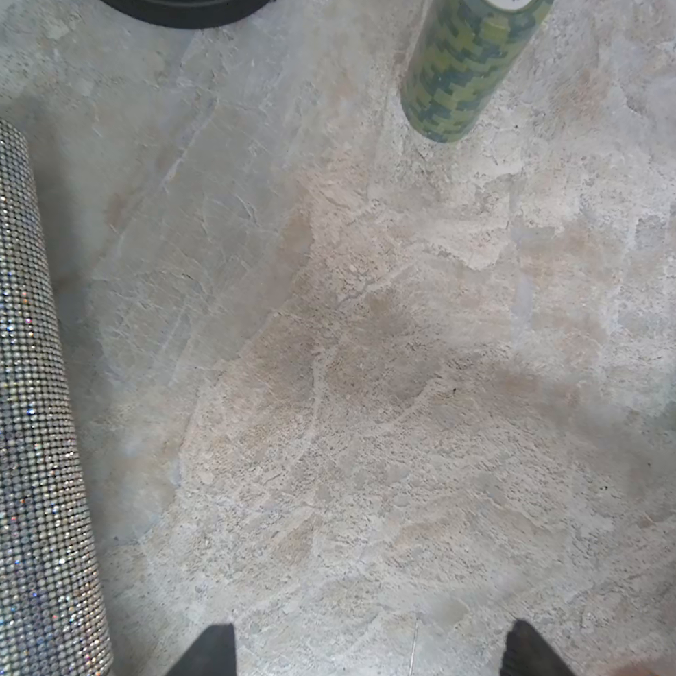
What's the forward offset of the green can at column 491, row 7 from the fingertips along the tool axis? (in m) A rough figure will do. 0.13 m
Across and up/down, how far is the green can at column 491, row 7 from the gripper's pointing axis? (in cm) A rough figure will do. right by 4 cm / up by 12 cm
